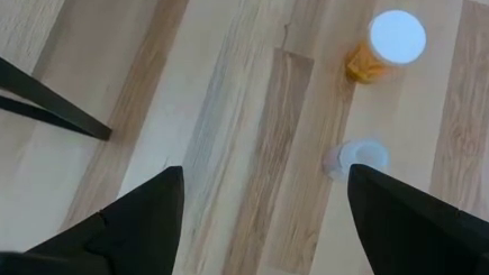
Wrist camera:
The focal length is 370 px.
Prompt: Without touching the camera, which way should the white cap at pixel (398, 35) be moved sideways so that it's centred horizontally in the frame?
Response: left

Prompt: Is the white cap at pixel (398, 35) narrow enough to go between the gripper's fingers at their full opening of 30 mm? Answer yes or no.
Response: no

